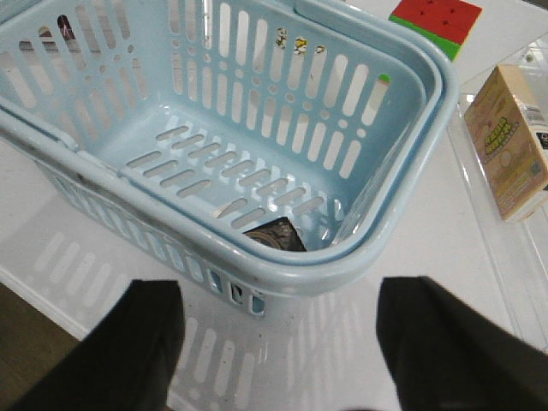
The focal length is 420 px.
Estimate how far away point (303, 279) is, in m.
0.200
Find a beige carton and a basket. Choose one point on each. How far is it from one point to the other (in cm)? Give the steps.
Beige carton: pixel (507, 126), depth ≈ 44.5 cm
Basket: pixel (189, 122), depth ≈ 48.4 cm
Offset across the image ≈ 34.1 cm
Depth offset = 48.4 - 44.5 = 3.9 cm
Distance = √(offset across the image² + depth offset²) = √(34.1² + 3.9²) = 34.3 cm
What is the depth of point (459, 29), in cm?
48.6
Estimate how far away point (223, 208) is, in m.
0.423
